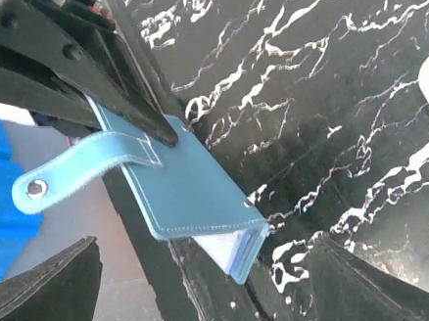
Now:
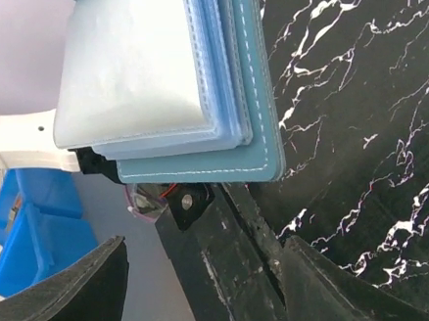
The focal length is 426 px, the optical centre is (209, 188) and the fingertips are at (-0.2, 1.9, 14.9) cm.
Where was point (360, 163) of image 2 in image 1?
[323, 151]
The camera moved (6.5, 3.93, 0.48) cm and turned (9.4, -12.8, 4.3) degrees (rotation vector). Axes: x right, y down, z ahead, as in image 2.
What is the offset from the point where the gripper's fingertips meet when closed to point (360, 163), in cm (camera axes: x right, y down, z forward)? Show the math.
In image 1: (323, 151)
Lens distortion: small
With the camera's turn undone = (323, 151) rotated by (-9.4, 12.8, -4.3) degrees = (432, 208)
Parallax in x = 432 − 360 = 72 px
Pixels from centre = 432 − 209 = 223 px
Depth = (focal length × move right − pixels from centre × move ahead) ÷ parallax = (426 × 6.5 − 223 × 0.48) ÷ 72 = (2769 − 107.04) ÷ 72 = 2661.96 ÷ 72 = 37.0 cm
Right of the camera = (x − centre x) × depth ÷ focal length = (360 − 209) × 37.0 ÷ 426 = 13.1 cm
Down from the camera = (y − centre y) × depth ÷ focal length = (163 − 188) × 37.0 ÷ 426 = -2.2 cm
Offset = (right, down, depth) − fingertips = (13.1, -2.2, 37.0) − (-0.2, 1.9, 14.9) = (13.3, -4.1, 22.1) cm
Is that point where the fingertips would close? no
